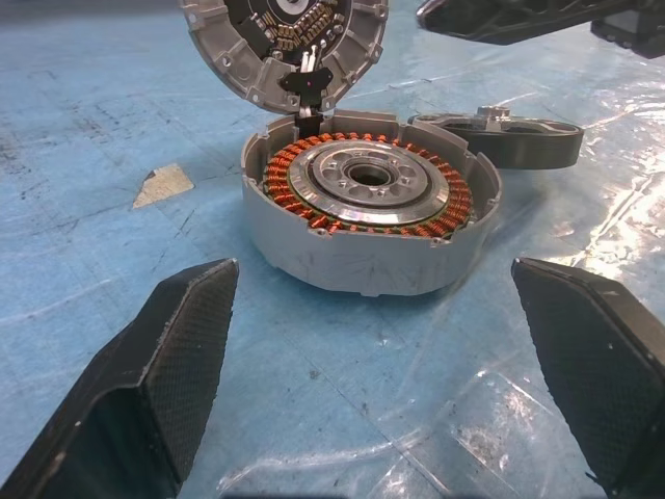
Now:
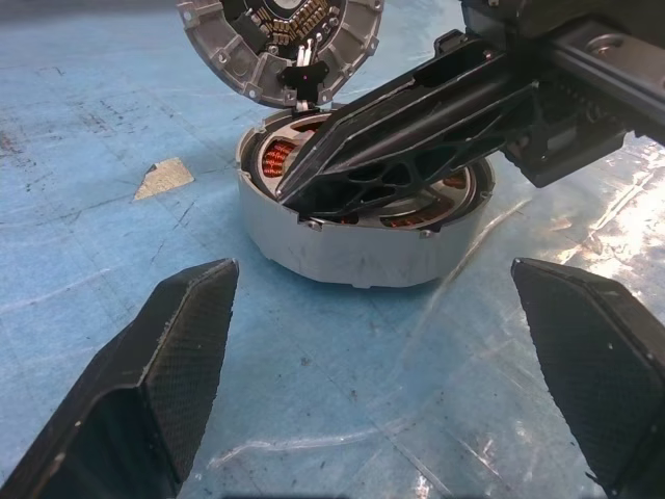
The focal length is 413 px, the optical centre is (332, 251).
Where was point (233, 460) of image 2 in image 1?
[244, 479]
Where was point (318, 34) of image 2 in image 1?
[322, 41]
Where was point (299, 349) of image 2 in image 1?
[308, 362]
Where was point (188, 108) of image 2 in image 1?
[186, 113]
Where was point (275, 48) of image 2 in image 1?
[280, 53]
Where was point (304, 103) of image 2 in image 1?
[307, 109]
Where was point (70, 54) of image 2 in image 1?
[63, 57]
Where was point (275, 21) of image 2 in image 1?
[280, 26]
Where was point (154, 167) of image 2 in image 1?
[152, 174]
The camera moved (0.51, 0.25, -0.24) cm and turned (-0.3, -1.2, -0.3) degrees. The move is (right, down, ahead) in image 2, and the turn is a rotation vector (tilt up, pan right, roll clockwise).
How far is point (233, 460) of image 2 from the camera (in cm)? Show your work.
Match in image 1: (244, 479)
Lens distortion: small
Without the rotation = (244, 479) rotated by (0.3, 1.2, 0.3) degrees = (252, 475)
Shift in x = 252 - 233 = 19 px
Pixels from centre = 252 - 332 = -80 px
Depth = (focal length × move right - pixels from centre × move ahead) / shift = (413 × 0.51 - (-80) × (-0.24)) / 19 = (210.63 - 19.2) / 19 = 191.43 / 19 = 10.1 cm
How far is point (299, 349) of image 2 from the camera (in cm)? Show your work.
Match in image 1: (308, 362)
Lens distortion: small
Without the rotation = (308, 362) rotated by (0.3, 1.2, 0.3) degrees = (316, 359)
Shift in x = 316 - 299 = 17 px
Pixels from centre = 316 - 332 = -16 px
Depth = (focal length × move right - pixels from centre × move ahead) / shift = (413 × 0.51 - (-16) × (-0.24)) / 17 = (210.63 - 3.84) / 17 = 206.79 / 17 = 12.2 cm
